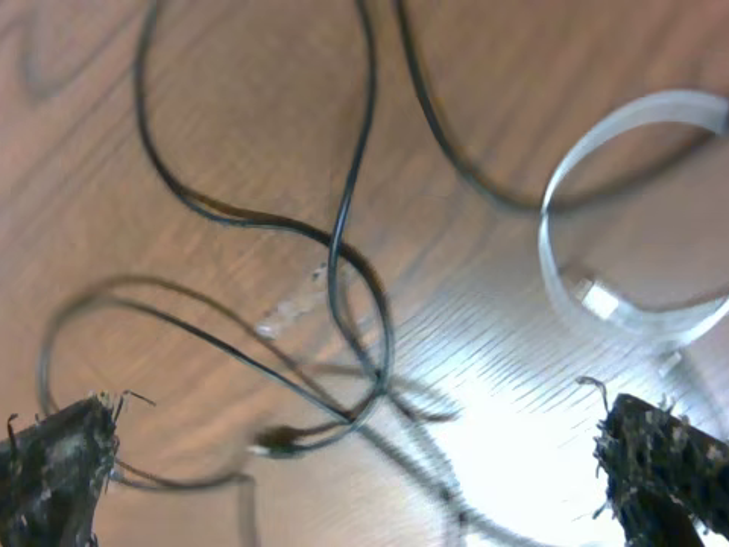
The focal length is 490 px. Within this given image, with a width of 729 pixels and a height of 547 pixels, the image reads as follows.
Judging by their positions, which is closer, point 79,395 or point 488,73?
point 488,73

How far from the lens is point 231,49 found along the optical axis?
0.880 feet

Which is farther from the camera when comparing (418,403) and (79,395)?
(79,395)

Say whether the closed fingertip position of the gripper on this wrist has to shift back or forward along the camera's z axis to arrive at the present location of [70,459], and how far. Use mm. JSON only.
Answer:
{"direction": "back", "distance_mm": 20}

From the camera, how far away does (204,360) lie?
327mm

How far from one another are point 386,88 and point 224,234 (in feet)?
0.423

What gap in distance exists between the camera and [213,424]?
1.116 ft

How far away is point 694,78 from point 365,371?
0.225 metres

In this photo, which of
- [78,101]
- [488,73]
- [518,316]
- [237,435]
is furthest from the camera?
[237,435]

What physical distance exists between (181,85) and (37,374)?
9.82 inches

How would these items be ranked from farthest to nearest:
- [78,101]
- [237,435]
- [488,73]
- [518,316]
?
[237,435] > [78,101] > [518,316] > [488,73]

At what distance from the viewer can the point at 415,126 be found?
259mm

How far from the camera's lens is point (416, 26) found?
0.807ft

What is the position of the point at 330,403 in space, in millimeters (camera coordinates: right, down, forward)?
(-22, 83, 315)

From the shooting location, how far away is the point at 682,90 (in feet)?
0.758

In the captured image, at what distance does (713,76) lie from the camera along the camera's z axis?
0.745 feet

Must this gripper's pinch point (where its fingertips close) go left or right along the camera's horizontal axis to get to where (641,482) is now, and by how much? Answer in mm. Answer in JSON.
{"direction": "right", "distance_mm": 53}

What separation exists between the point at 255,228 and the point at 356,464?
16.6cm

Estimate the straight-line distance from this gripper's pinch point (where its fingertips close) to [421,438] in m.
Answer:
0.227

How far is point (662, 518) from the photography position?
0.282 ft

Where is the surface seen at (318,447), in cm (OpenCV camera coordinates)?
(-3.1, 11.5, 32.6)

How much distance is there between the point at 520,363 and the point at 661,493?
0.202 meters

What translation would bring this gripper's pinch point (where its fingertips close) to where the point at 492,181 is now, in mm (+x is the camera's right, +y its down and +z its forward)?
(70, -82, 164)

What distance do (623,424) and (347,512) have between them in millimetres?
282

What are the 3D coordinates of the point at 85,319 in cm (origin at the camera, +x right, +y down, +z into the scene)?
(-19.7, 3.3, 34.0)

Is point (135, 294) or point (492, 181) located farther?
point (135, 294)

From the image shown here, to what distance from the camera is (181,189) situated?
297mm
